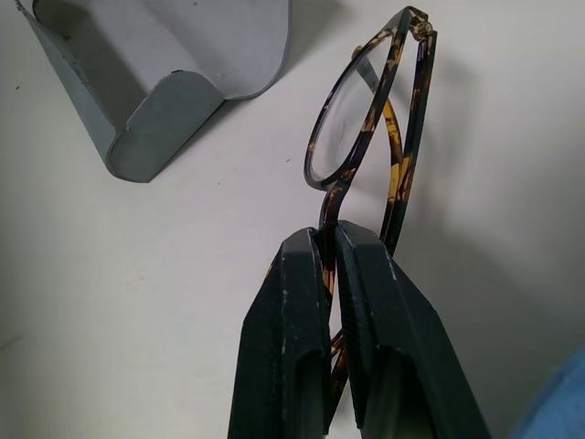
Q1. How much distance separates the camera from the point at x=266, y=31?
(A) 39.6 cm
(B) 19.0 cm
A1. B

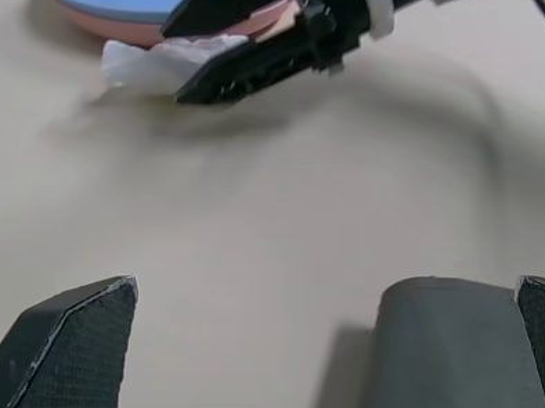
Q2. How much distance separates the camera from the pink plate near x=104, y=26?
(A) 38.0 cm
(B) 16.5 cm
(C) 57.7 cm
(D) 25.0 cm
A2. A

